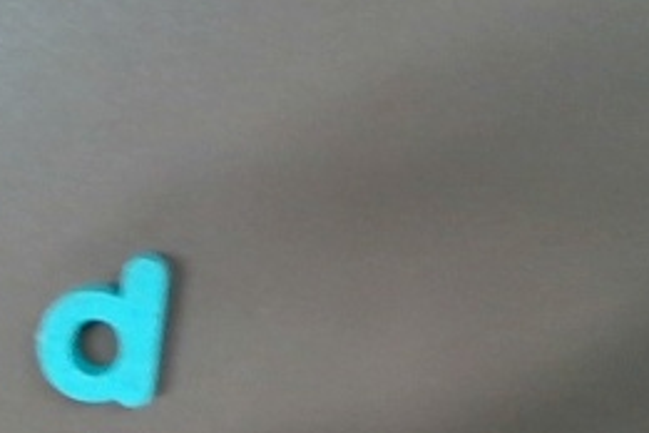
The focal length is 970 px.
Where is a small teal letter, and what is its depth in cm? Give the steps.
Pixel: (133, 312)
Edges: (40, 319), (164, 333)
Apparent size = sqrt((164 - 40)^2 + (333 - 319)^2) = 125 px
Physical size: about 2.6 cm
Depth = focal length * physical size / apparent size = 970 * 2.6 / 125 = 20.2 cm
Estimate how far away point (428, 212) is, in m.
0.195
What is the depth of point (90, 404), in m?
0.209
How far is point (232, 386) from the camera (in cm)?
20.7
